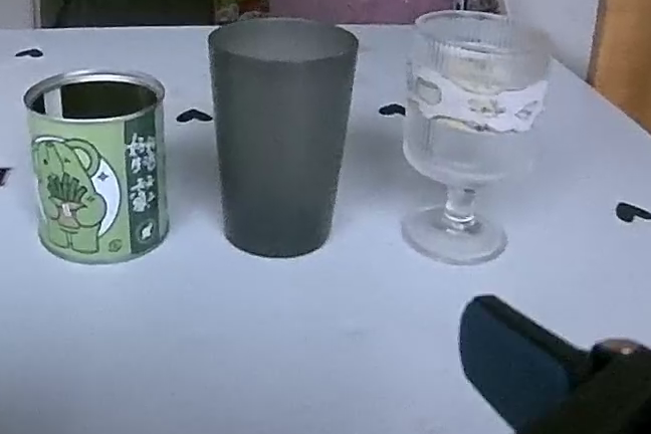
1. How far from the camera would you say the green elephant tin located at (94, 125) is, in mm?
350 mm.
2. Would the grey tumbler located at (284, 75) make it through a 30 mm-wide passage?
no
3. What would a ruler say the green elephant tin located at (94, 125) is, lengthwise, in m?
It's 0.100 m long.
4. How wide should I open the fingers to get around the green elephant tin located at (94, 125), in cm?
6.5 cm, roughly.
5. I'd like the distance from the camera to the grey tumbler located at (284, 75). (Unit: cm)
About 33.8 cm.
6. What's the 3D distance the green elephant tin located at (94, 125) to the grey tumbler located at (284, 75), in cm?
My estimate is 9.2 cm.
